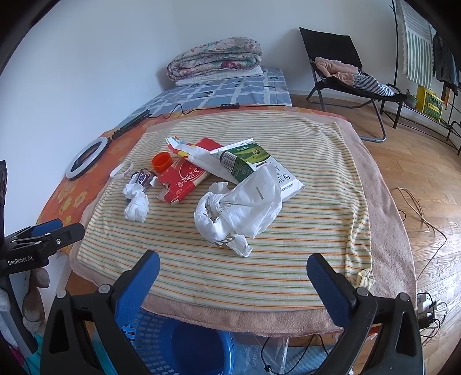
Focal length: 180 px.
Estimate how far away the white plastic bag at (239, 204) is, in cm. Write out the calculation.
Physical size ≈ 12.5 cm
Endpoints: (213, 243), (268, 164)
Apparent size = √((268 - 213)² + (243 - 164)²) = 96 px
Distance from the camera = focal length × physical size / apparent size = 180 × 12.5 / 96 = 23.4 cm
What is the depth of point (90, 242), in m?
0.27
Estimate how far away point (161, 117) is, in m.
0.65
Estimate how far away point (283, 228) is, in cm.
24.2
